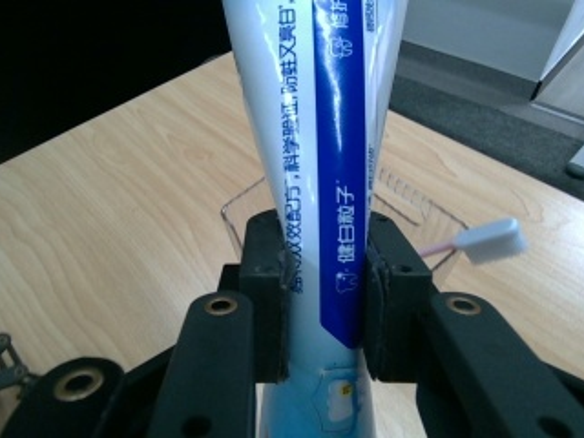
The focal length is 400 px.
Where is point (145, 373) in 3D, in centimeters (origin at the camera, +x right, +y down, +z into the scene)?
(-2.5, 2.6, 6.5)

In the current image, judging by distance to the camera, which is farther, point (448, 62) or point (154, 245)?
point (448, 62)

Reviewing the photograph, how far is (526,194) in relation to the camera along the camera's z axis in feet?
1.21

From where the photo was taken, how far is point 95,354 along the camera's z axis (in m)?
0.29

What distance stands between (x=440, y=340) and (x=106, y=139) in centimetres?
47.6

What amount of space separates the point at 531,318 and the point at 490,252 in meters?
0.15

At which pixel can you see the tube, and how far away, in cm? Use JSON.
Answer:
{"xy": [325, 137], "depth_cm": 8.0}

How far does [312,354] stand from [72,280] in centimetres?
31.3

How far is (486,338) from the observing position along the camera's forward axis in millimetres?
64

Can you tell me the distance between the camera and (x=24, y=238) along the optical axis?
1.204 feet

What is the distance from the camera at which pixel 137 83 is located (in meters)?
0.81

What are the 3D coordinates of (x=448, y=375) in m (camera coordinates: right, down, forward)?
(0.025, 0.025, 0.063)

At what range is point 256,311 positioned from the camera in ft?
0.25

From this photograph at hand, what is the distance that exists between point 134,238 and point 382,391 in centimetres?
24.6

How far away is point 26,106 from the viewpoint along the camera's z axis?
66.8cm

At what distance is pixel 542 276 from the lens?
12.32 inches

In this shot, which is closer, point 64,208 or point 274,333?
point 274,333

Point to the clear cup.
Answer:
(238,219)

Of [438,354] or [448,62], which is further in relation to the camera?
[448,62]
